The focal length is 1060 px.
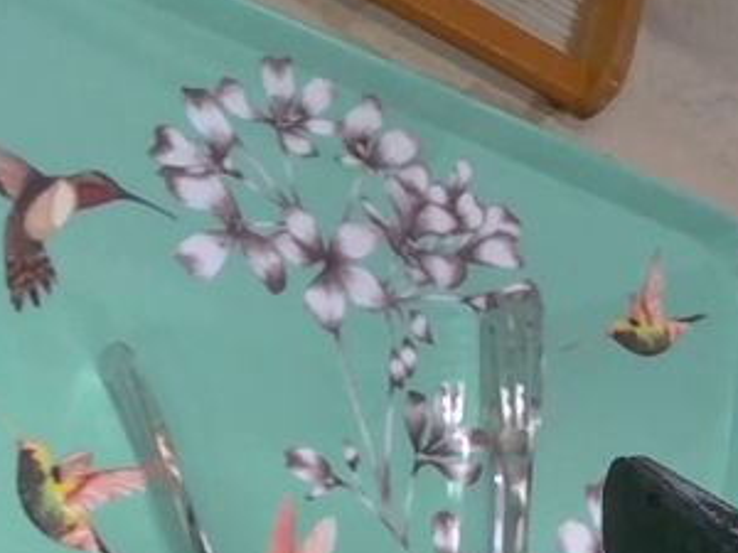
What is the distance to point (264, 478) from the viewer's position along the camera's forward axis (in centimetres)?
39.2

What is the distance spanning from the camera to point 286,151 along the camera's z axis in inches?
16.69

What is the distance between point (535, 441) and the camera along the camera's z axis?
0.448 metres

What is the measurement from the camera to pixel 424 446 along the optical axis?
424mm

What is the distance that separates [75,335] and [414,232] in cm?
14.7

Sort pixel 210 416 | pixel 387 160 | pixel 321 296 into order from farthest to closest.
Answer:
pixel 387 160
pixel 321 296
pixel 210 416

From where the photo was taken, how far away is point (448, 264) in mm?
447

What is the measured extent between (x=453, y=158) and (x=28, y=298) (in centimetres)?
19.0

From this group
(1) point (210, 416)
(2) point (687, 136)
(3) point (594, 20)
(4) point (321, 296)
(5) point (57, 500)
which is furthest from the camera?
(2) point (687, 136)

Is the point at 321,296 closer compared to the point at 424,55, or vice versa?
the point at 321,296

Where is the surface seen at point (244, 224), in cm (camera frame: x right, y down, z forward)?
(-4.8, -2.0, 40.9)

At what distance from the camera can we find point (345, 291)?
1.387 feet

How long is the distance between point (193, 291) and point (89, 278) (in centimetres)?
3.8

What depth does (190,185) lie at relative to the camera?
1.322 feet

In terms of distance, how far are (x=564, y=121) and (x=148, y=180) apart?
0.201 m

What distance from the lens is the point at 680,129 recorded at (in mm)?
525

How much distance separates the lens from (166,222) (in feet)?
1.299

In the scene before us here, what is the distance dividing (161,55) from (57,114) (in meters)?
0.048

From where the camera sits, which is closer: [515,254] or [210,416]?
[210,416]

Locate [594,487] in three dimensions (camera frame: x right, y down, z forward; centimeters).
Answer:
(9.7, 9.1, 45.7)

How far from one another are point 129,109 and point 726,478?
0.312 meters

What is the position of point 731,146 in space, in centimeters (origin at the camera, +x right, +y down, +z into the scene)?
(18.1, -6.5, 53.7)

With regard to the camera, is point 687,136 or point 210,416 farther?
point 687,136
